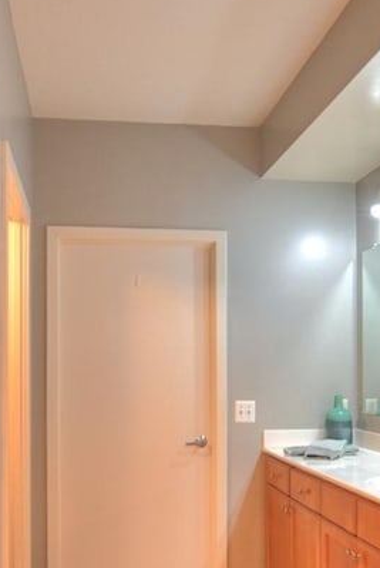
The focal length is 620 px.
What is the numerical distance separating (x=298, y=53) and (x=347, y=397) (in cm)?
185

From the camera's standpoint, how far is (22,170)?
2.92 m

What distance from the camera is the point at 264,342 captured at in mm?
3598

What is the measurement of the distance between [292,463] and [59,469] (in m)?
1.29

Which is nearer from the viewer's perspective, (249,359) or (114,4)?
(114,4)

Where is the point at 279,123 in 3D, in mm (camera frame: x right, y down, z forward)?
(460, -812, 3395)

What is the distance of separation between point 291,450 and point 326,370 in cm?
55

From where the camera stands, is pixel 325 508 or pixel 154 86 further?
pixel 154 86

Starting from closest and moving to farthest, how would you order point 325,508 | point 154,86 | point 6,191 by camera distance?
point 6,191 < point 325,508 < point 154,86

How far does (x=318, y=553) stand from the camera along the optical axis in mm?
2673

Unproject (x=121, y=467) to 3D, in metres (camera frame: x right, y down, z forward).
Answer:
(-0.39, 1.05, 3.41)

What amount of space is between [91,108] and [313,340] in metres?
1.79

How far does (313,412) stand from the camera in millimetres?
3575

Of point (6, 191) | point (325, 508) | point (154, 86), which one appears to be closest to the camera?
point (6, 191)

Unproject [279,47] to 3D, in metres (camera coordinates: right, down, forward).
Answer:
(0.39, -1.01, 2.91)

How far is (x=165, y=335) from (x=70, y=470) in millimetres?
936

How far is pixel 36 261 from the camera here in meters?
3.43

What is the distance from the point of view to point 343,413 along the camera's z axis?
3.47m

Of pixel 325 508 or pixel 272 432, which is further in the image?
pixel 272 432

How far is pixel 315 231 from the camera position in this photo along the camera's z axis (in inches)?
147

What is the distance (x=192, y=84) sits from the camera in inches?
127

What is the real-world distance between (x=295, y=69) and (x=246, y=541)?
2.49 m

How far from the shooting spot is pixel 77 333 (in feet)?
11.4
